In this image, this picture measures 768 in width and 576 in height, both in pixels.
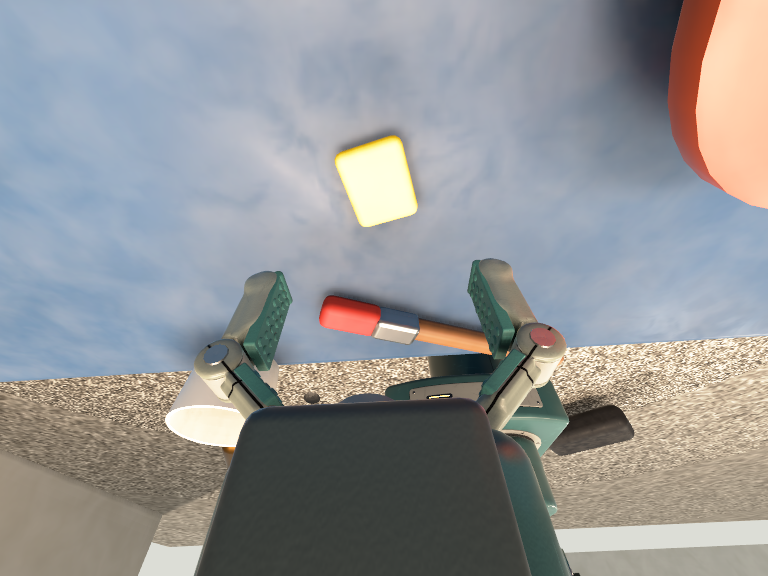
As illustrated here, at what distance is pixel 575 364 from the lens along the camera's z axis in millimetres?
1904

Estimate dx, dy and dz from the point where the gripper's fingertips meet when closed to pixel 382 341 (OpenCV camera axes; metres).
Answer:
(0.001, 0.056, 0.183)

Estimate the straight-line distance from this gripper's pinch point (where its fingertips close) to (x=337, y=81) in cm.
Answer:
10.9

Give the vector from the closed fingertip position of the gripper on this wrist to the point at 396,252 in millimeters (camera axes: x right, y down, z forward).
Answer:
(12, -23, 109)

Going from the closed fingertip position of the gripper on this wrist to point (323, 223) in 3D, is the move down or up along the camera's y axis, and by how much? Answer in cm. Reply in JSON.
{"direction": "up", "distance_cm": 4.1}

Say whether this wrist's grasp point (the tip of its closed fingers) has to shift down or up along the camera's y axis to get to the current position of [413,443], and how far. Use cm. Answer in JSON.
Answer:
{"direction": "down", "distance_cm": 2.1}

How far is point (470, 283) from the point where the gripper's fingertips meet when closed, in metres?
0.035

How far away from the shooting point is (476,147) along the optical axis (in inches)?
7.05

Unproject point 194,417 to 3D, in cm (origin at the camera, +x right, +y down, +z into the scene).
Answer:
(-18.4, 12.6, 29.9)

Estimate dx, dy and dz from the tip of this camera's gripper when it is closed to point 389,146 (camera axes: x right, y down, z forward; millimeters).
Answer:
(5, -73, 47)

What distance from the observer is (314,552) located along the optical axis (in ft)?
0.095

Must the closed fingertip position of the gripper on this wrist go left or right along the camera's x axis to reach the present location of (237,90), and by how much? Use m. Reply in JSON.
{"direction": "left", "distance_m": 0.072}

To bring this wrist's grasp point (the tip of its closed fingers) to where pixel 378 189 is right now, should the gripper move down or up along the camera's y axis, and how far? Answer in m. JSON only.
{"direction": "up", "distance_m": 0.055}

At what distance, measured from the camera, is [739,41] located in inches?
3.60

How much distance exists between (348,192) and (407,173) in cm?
3.7

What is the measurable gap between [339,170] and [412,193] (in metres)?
0.045

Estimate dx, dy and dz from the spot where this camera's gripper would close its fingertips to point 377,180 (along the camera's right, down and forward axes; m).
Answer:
(-0.002, -0.059, 0.060)

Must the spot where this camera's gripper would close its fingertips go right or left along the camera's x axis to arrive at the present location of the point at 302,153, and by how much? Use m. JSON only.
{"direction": "left", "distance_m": 0.045}

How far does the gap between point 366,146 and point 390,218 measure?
0.046 m

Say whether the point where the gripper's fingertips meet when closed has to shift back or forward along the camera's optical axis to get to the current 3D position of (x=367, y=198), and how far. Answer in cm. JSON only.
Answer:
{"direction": "forward", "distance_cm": 6.7}
